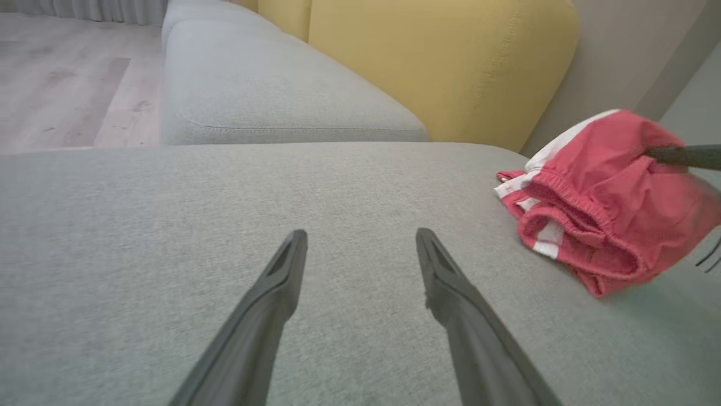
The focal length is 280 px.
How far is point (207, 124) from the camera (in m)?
0.438
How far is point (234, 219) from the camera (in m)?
0.205
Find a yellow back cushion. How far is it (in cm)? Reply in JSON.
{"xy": [439, 62], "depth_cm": 68.8}
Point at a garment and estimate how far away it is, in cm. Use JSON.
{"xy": [602, 198], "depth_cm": 22.9}
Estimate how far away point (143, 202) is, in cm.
20.1
